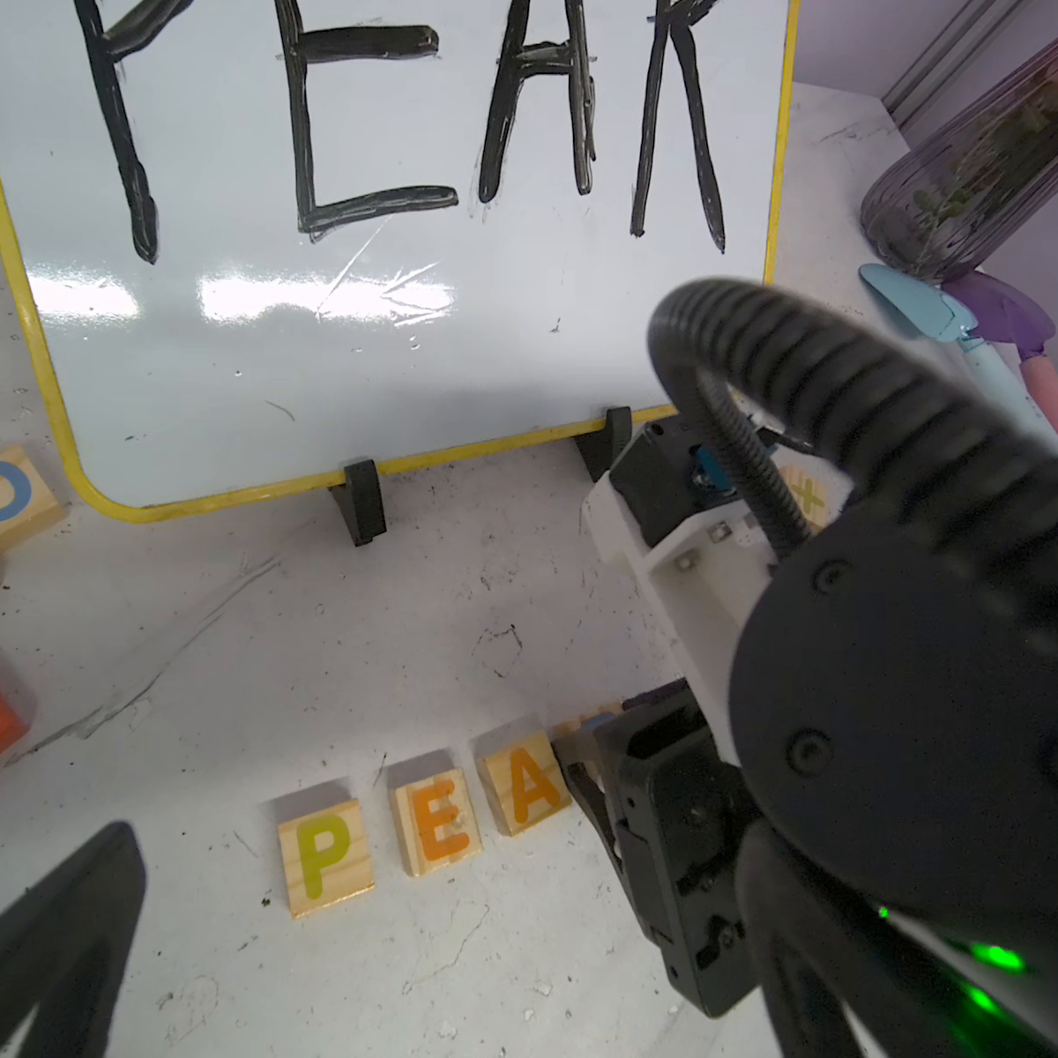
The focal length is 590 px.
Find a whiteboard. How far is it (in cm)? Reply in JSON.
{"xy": [271, 354], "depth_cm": 23.6}
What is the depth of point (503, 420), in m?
0.284
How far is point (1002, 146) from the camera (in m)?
0.440
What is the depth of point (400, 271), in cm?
24.7
